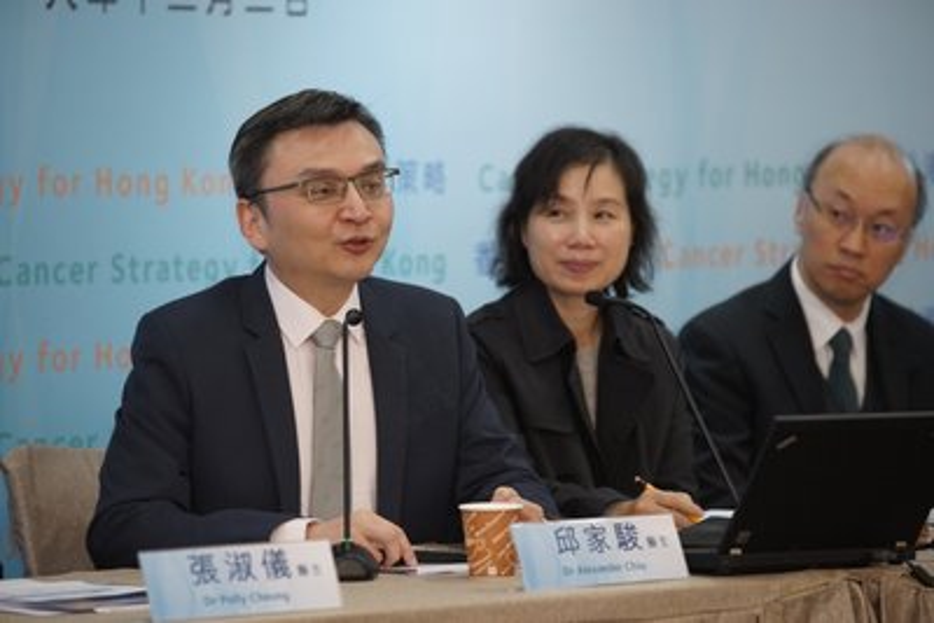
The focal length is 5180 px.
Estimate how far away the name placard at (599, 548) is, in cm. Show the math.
Opposite edges: (517, 558), (681, 546)
Physical span across the line of sight ≈ 20.0 cm
Span in the image = √((681 - 517)² + (558 - 546)²) = 164 px
Distance = focal length · physical span / span in the image = 5180 · 20.0 / 164 = 631.7 cm
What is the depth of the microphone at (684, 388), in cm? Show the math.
Opposite edges: (588, 293), (739, 502)
Physical span across the line of sight ≈ 34.1 cm
Span in the image = √((739 - 588)² + (502 - 293)²) = 258 px
Distance = focal length · physical span / span in the image = 5180 · 34.1 / 258 = 684.6 cm
